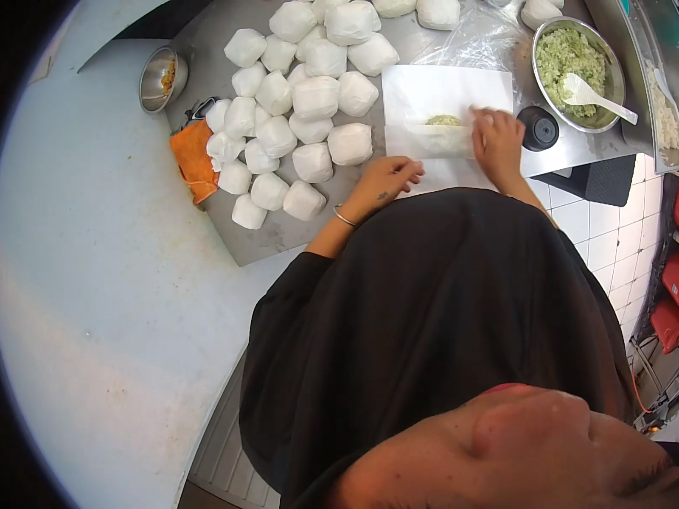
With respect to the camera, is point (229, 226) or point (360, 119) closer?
point (360, 119)

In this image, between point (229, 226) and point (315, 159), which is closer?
point (315, 159)

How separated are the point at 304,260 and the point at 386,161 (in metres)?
0.200

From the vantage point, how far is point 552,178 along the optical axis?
2.442ft

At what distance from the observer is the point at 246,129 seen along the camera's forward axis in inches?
17.34

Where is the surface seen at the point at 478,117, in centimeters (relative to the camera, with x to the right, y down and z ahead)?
(21.8, -23.0, 33.9)

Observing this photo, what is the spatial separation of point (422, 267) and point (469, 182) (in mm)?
356

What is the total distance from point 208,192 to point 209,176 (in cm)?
7.4

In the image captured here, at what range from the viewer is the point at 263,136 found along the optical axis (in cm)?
43.9

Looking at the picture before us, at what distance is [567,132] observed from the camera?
1.105 feet

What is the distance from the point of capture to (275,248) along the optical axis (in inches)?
25.23

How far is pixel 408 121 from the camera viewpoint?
16.68 inches

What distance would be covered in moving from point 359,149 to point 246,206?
0.290m

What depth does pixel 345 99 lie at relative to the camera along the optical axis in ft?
1.303

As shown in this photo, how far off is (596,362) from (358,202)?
0.350m

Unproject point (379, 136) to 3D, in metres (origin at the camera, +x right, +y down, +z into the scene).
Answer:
(0.070, -0.227, 0.461)

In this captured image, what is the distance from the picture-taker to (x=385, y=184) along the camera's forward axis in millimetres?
367

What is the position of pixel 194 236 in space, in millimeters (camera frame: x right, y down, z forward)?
(-379, -43, 596)

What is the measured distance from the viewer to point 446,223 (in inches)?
8.52

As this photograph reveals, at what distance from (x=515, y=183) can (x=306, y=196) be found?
0.387 meters
